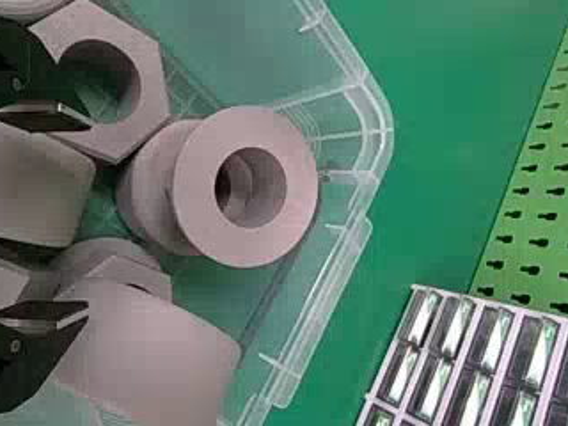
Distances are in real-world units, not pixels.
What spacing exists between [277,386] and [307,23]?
0.695 feet

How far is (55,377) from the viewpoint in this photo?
0.516 ft

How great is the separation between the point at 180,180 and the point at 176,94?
13.4 centimetres

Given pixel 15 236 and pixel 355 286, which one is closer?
pixel 15 236

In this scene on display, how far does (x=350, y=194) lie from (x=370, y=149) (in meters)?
0.034

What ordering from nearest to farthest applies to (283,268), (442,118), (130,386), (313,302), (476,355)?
(130,386) → (313,302) → (283,268) → (476,355) → (442,118)

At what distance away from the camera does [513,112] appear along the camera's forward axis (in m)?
0.726

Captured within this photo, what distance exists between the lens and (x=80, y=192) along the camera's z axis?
0.195m

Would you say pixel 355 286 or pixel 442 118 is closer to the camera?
pixel 355 286

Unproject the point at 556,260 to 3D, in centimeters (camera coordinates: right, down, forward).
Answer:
(40.6, 7.1, 60.1)

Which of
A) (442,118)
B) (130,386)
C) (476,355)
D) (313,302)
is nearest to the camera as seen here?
(130,386)

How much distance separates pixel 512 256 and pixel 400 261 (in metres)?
0.238

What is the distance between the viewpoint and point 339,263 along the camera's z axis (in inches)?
9.92

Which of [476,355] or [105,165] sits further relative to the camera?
[476,355]

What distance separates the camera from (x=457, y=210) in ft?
2.032

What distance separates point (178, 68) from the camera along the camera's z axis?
0.312m

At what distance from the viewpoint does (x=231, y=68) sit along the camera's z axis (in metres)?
0.290

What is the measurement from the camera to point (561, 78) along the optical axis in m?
0.789

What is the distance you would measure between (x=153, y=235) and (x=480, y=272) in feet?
1.922

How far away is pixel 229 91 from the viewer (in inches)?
12.53

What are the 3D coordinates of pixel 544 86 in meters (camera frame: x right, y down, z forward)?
(0.516, -0.253, 0.802)

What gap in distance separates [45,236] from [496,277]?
65.6 cm

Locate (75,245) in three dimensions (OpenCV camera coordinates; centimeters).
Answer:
(-14.4, 2.3, 25.2)
